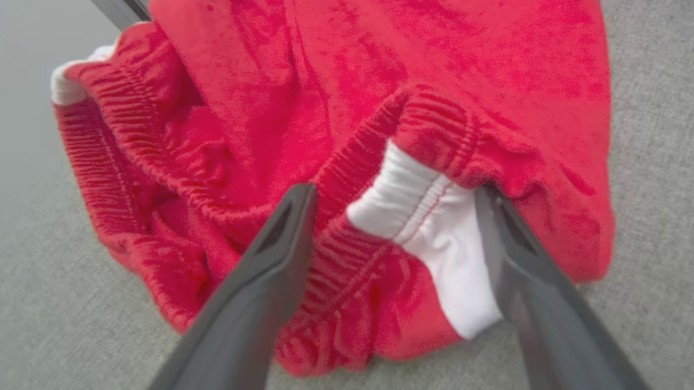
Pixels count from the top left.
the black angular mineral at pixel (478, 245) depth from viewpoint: not in the image
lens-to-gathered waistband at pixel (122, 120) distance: 16.1 centimeters
